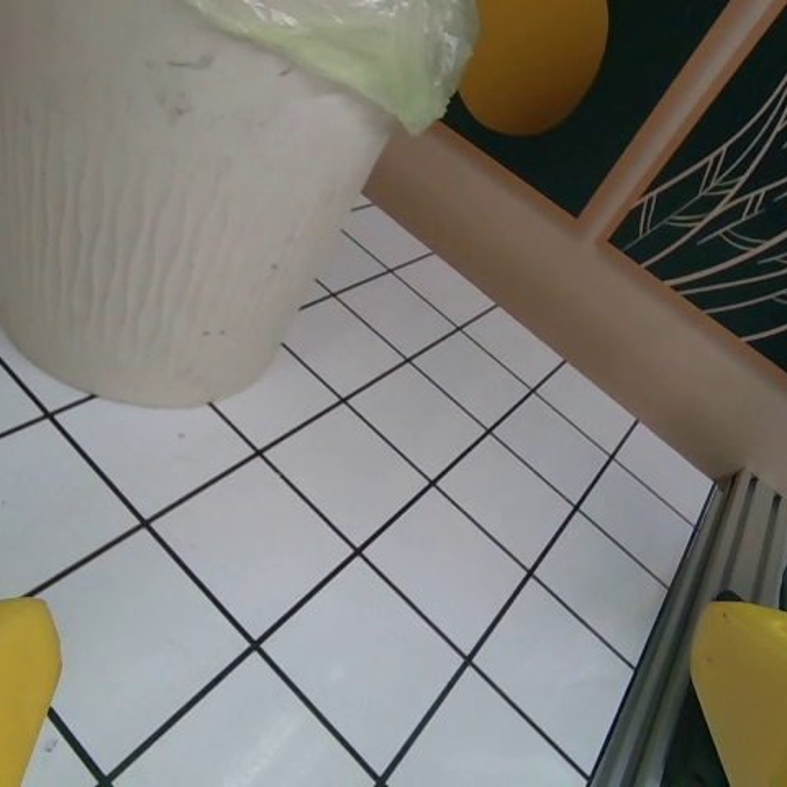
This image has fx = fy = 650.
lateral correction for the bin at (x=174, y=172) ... Left by 96 millimeters.
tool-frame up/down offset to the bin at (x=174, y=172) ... Up by 30 millimeters.
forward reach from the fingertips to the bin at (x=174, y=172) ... 262 millimeters.
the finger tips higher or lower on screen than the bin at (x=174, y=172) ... Lower.
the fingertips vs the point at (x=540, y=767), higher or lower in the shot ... Higher.
